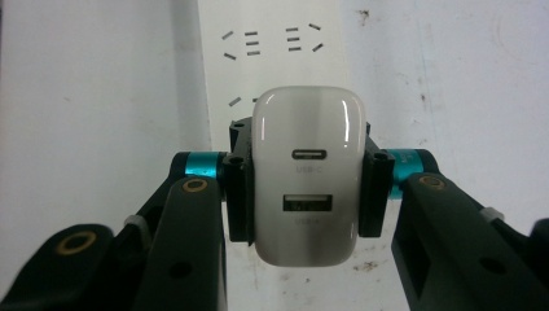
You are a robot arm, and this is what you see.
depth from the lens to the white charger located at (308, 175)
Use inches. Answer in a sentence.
The distance from the camera to the white charger located at (308, 175) is 3 in.
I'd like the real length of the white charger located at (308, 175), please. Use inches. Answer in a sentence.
The estimated length of the white charger located at (308, 175) is 2 in.
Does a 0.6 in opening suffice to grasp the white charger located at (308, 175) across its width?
No
